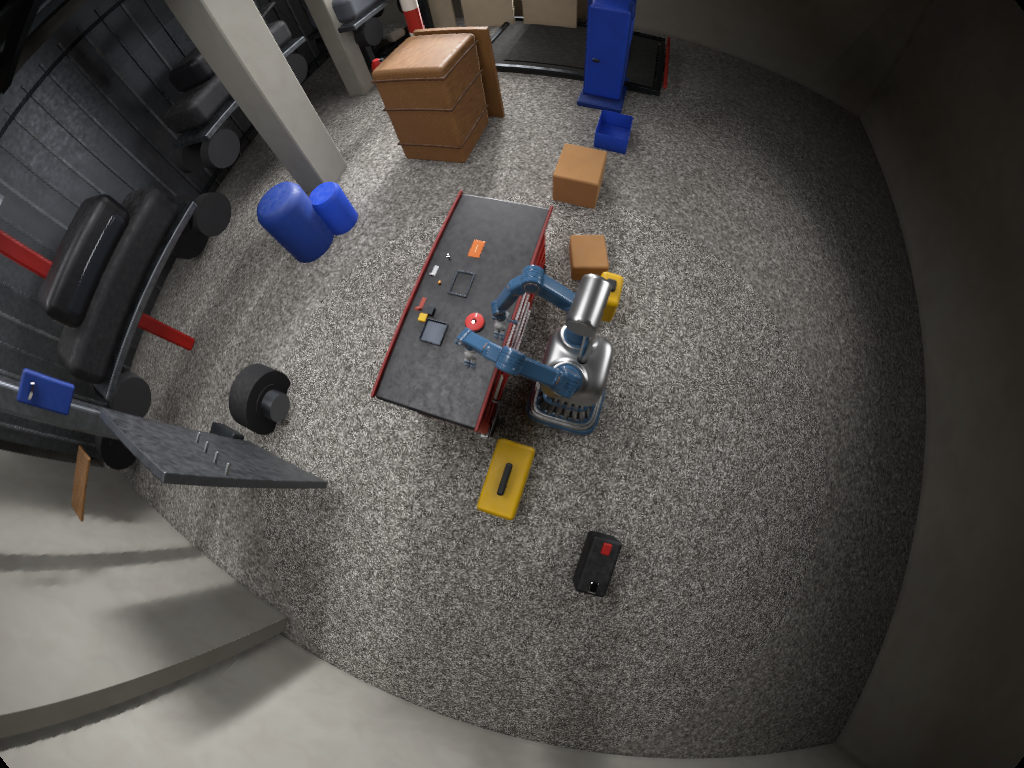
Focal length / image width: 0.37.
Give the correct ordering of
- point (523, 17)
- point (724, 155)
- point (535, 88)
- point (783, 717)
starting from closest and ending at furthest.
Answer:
point (783, 717)
point (724, 155)
point (535, 88)
point (523, 17)

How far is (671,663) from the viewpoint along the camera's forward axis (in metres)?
2.311

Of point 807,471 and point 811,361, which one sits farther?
point 811,361

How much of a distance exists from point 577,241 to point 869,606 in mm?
4653

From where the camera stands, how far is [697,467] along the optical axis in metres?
2.693

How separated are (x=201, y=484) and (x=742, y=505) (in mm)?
3599

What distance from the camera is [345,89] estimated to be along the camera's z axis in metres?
4.313

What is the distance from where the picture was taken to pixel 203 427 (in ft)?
10.236

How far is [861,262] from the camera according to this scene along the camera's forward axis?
2992 mm

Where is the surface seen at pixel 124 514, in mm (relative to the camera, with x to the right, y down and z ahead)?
(-4151, 1398, 2390)

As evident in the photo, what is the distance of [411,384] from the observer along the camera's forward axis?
215.9 cm

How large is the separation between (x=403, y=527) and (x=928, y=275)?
6.601 metres

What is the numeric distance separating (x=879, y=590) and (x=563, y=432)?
12.554 ft

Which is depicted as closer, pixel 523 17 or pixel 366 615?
pixel 366 615

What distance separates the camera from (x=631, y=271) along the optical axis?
3.129 m

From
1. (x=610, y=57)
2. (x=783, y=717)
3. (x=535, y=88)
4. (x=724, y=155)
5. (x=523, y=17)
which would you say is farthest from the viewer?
(x=523, y=17)

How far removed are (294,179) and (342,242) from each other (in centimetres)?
121.3

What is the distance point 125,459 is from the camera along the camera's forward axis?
286.2 centimetres

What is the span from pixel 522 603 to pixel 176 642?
2.635 metres

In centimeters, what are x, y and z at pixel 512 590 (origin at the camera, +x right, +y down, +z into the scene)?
(0.4, 155.4, 258.7)

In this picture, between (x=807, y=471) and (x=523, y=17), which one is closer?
(x=807, y=471)

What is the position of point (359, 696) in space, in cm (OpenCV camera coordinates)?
(-124.6, 255.4, 220.4)

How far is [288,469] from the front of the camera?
2.396m
